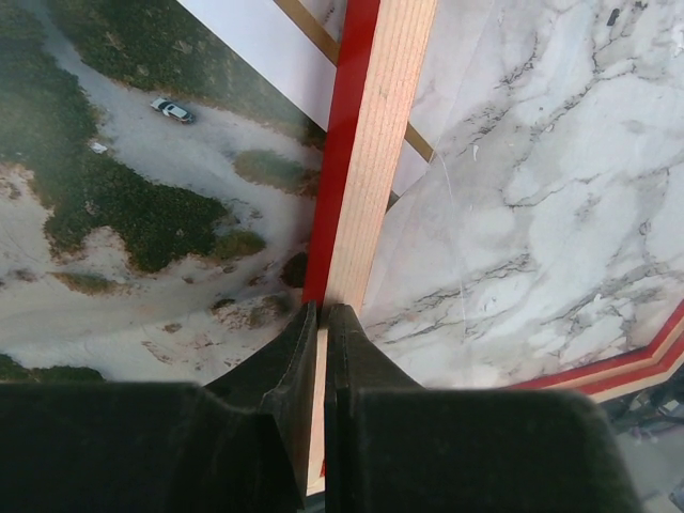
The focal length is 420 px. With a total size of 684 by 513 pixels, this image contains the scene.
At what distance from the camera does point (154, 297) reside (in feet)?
0.459

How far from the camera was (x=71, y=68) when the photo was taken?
0.320ft

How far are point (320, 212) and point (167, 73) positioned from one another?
6.0 centimetres

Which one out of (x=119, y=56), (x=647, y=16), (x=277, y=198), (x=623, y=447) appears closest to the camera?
(x=119, y=56)

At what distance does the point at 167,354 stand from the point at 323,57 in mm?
116

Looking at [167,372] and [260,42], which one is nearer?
[260,42]

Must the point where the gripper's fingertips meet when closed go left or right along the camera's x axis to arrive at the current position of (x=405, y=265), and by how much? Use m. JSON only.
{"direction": "right", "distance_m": 0.033}

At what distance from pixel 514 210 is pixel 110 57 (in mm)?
164

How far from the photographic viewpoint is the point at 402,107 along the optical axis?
118 mm

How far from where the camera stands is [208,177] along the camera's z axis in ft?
0.407

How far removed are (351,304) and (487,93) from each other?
9.1 cm

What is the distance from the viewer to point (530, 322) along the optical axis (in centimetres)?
25.1

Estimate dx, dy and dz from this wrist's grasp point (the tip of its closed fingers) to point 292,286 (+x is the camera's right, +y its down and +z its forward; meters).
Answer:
(-0.014, -0.009, 0.010)

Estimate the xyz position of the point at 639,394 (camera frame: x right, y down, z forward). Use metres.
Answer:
(0.280, 0.127, 0.394)

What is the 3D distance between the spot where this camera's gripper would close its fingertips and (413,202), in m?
0.056

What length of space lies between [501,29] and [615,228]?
0.146 m

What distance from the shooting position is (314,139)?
0.130 meters

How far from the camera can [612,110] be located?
0.589ft

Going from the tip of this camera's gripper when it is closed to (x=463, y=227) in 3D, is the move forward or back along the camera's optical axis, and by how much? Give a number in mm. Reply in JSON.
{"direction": "forward", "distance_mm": 35}

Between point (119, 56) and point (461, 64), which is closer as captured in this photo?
point (119, 56)

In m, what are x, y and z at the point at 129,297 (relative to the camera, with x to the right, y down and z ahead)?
(-0.071, 0.012, 0.136)

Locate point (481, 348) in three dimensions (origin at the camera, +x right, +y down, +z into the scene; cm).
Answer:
(8.1, 5.2, 24.7)

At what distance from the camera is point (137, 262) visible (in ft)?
0.429

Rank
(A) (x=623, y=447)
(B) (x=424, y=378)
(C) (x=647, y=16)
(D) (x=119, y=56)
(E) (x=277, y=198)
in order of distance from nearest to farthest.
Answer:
(D) (x=119, y=56)
(E) (x=277, y=198)
(C) (x=647, y=16)
(B) (x=424, y=378)
(A) (x=623, y=447)

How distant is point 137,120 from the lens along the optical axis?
0.109 meters

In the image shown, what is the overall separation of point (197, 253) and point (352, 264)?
51mm

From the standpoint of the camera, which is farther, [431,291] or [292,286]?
[431,291]
